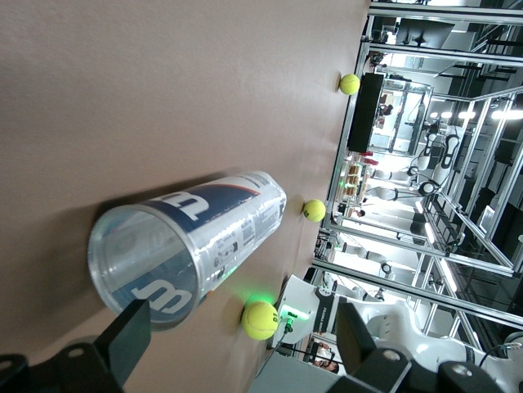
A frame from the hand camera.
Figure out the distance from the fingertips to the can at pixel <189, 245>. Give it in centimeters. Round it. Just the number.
5
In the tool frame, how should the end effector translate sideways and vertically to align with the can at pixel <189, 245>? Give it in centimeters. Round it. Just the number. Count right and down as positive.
-3, -3
